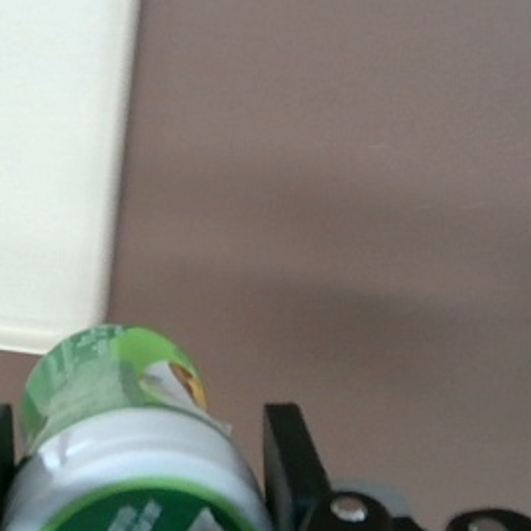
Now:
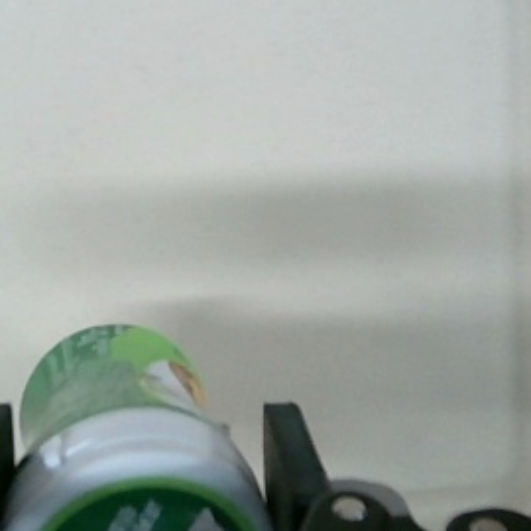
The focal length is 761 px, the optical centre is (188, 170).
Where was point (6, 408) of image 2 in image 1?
on the gripper
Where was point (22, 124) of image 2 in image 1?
out of view
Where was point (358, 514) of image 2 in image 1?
on the gripper
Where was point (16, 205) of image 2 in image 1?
out of view
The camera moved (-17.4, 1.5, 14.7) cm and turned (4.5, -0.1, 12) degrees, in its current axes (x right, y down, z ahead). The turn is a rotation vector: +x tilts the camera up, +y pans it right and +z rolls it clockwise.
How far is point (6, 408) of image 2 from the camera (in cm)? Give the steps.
In image 1: it moves with the camera, so can't triangulate
Estimated depth ~ 14.3 cm
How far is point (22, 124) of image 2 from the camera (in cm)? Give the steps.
In image 1: out of view, so can't triangulate
Estimated depth ~ 28.6 cm
